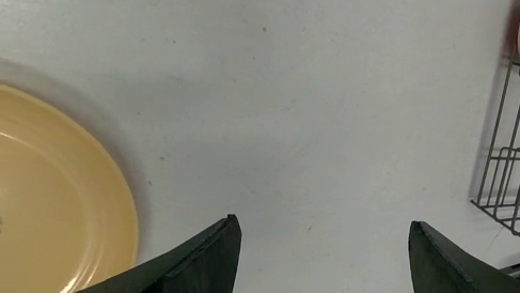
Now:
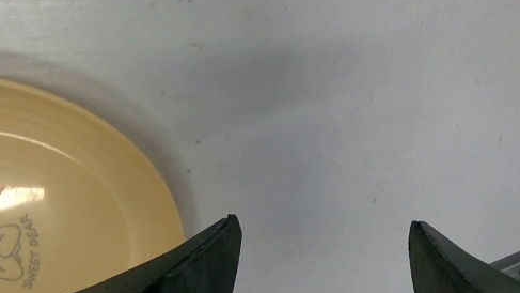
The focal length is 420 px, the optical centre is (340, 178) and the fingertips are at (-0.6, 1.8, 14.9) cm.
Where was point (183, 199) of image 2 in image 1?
[141, 207]
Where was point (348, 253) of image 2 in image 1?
[282, 273]
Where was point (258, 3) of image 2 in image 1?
[232, 51]
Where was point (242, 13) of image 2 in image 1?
[218, 57]
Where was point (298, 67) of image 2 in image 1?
[258, 108]
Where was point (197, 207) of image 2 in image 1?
[152, 216]
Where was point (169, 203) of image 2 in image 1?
[130, 209]
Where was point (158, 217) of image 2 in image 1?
[118, 221]
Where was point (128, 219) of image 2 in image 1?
[90, 221]
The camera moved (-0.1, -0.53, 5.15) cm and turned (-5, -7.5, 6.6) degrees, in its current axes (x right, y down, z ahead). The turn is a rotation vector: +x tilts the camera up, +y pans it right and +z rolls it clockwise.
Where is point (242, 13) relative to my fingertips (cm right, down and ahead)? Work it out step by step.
In image 1: (218, 57)
Lens distortion: small
Without the rotation = (218, 57) rotated by (5, 7.5, -6.6) degrees = (258, 33)
Disparity in y = 33 - 13 = 20 px
Pixels from centre = 33 - 178 = -145 px
Depth = (focal length * move down - pixels from centre * move ahead) / disparity = (420 * (-0.53) - (-145) * 5.15) / 20 = (-222.6 - (-746.75)) / 20 = 524.15 / 20 = 26.2 cm
Right of the camera = (x - centre x) * depth / focal length = (242 - 340) * 26.2 / 420 = -6.1 cm
Down from the camera = (y - centre y) * depth / focal length = (13 - 178) * 26.2 / 420 = -10.3 cm
From the fingertips = (right, down, depth) - fingertips = (-6.1, -10.3, 26.2) - (-0.6, 1.8, 14.9) = (-5.5, -12.1, 11.3) cm
Between the fingers? no
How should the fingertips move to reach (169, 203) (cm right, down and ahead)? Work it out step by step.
In image 1: (130, 209)
Lens distortion: small
Without the rotation = (130, 209) rotated by (5, 7.5, -6.6) degrees = (198, 191)
Disparity in x = 198 - 169 = 29 px
Pixels from centre = 198 - 340 = -142 px
Depth = (focal length * move right - pixels from centre * move ahead) / disparity = (420 * (-0.1) - (-142) * 5.15) / 29 = (-42 - (-731.3)) / 29 = 689.3 / 29 = 23.8 cm
Right of the camera = (x - centre x) * depth / focal length = (169 - 340) * 23.8 / 420 = -9.7 cm
Down from the camera = (y - centre y) * depth / focal length = (203 - 178) * 23.8 / 420 = 1.4 cm
From the fingertips = (right, down, depth) - fingertips = (-9.7, 1.4, 23.8) - (-0.6, 1.8, 14.9) = (-9.1, -0.4, 8.9) cm
Between the fingers? no
